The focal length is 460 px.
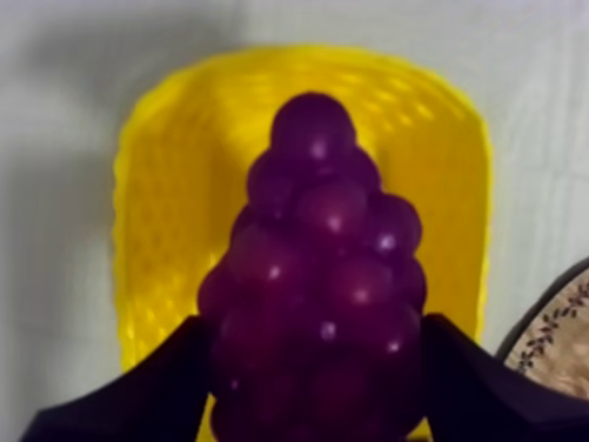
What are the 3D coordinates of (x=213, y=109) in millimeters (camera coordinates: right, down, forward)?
(-51, -69, 275)

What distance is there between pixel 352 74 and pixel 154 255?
0.503ft

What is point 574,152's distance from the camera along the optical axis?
0.32 m

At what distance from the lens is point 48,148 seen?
0.33 metres

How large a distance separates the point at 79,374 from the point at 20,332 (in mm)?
67

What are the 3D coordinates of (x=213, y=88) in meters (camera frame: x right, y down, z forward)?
(-0.045, -0.073, 0.242)

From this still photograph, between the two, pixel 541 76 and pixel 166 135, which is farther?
pixel 541 76

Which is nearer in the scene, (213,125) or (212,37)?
(213,125)

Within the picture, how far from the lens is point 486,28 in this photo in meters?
0.32

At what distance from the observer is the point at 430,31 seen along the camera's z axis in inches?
12.51

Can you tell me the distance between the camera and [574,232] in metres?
0.33

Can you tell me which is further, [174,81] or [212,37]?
[212,37]

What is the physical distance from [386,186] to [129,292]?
0.636 ft

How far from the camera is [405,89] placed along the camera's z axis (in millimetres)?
240

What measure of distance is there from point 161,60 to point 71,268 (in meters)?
0.18

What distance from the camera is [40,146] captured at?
0.33m

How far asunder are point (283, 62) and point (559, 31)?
26.0cm

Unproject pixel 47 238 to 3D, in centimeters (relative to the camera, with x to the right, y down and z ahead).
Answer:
(-20.3, 1.4, 33.4)

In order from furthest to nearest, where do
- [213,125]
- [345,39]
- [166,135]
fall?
[345,39] > [213,125] > [166,135]

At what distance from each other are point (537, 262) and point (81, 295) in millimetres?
371

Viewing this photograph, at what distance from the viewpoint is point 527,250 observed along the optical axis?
0.33m

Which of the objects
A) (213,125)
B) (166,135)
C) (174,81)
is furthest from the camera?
(213,125)

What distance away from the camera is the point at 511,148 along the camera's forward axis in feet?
1.06
